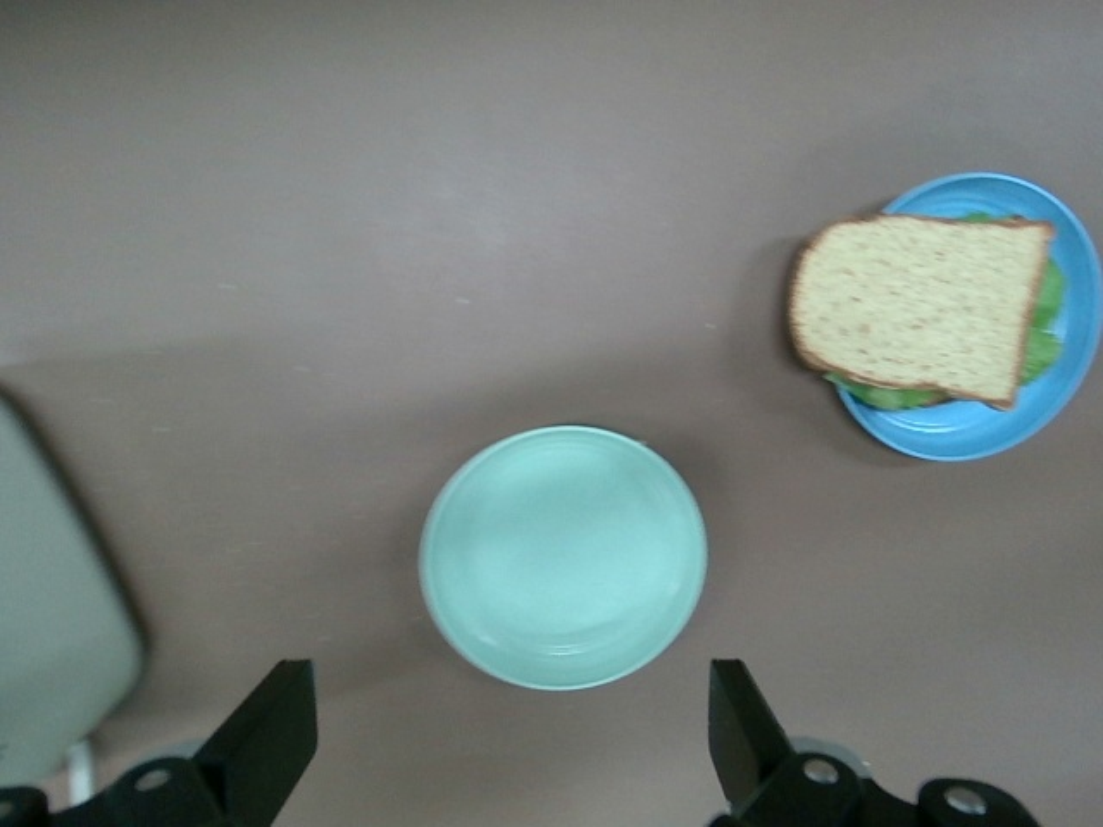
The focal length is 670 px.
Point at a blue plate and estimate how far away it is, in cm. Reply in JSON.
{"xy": [564, 555], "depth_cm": 49.3}
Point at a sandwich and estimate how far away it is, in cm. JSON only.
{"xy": [917, 310], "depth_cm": 42.8}
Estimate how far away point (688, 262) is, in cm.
46.5
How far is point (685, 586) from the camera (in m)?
0.495
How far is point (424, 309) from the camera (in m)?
0.457
